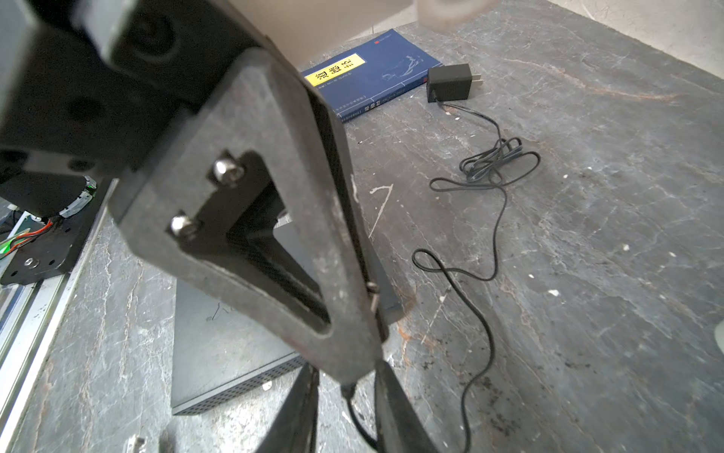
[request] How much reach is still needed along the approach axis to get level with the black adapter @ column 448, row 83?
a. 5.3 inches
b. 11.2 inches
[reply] b.
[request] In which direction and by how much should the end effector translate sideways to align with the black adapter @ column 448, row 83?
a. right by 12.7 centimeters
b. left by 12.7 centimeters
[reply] a.
